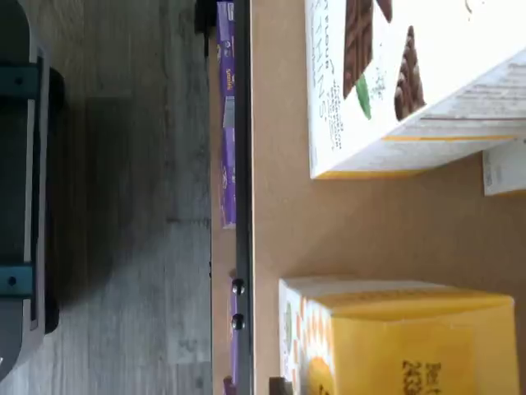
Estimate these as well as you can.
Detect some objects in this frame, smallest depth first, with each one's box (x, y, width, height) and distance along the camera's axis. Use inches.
1. small white box: [306, 0, 220, 178], 5.4 in
2. small white box: [483, 139, 43, 57], 9.7 in
3. gray plastic cart: [0, 0, 64, 381], 23.4 in
4. purple box: [217, 2, 19, 226], 28.3 in

